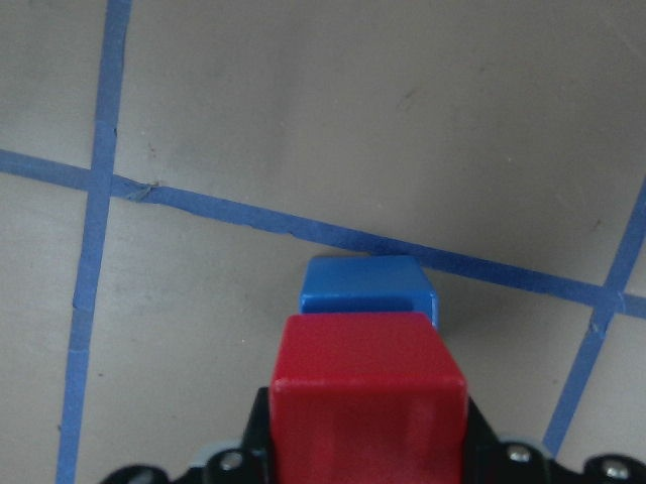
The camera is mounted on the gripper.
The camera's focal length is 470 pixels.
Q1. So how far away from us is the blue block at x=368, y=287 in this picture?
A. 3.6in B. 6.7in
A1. B

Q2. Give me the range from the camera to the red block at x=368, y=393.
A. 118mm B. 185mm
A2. A

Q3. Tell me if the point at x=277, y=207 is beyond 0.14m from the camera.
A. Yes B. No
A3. A

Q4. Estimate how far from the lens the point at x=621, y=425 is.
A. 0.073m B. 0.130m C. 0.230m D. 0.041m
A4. C

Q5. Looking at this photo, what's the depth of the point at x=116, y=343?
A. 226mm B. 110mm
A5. A

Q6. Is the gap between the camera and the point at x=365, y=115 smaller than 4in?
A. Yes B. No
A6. B

